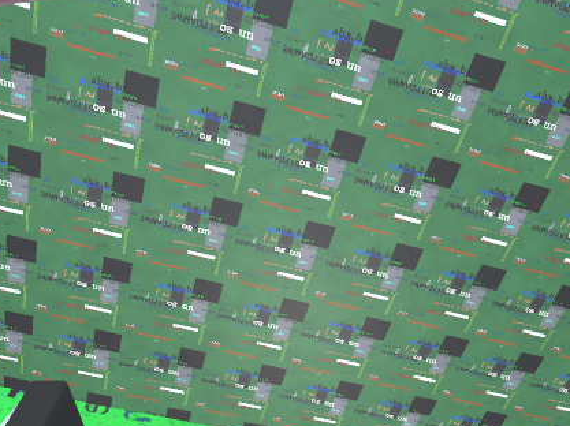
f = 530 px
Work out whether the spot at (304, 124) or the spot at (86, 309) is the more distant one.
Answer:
the spot at (86, 309)
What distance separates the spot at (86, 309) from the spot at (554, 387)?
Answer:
approximately 4.1 feet
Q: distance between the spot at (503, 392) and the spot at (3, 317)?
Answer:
approximately 4.3 feet
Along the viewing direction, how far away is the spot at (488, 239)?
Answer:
approximately 4.0 feet
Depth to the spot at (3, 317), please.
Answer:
approximately 4.3 feet
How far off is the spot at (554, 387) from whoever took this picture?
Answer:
approximately 4.5 feet
